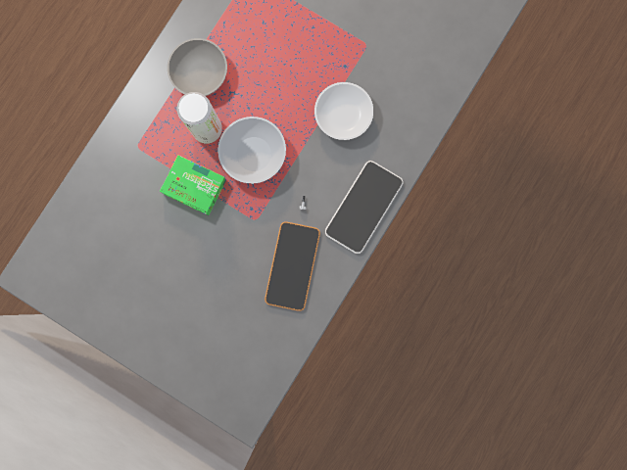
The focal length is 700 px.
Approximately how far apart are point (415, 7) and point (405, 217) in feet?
3.065

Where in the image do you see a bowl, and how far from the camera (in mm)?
[252,150], 1219 mm

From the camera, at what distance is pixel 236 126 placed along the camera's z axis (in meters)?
1.200

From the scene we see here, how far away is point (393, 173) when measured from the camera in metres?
1.209

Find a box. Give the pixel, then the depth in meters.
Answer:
[193, 185], 1.189 meters

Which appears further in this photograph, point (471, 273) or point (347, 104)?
point (471, 273)

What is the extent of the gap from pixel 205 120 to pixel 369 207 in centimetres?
31.4

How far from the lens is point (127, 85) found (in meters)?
1.238

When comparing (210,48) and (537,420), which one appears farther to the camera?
(537,420)

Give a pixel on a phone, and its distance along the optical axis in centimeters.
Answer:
(363, 207), 120.3 centimeters

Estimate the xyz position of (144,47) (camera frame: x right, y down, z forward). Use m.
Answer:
(-0.521, -0.578, 2.169)

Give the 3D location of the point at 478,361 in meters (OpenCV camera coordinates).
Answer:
(0.484, 0.372, 2.061)

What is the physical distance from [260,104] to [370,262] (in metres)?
0.955

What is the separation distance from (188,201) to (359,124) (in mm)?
321

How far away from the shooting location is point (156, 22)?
2176mm

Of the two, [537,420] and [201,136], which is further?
[537,420]

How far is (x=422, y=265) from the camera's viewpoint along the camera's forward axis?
2091 millimetres

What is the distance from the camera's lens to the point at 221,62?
1222 millimetres

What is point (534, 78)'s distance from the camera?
7.035ft

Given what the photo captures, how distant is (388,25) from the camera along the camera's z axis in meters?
1.243
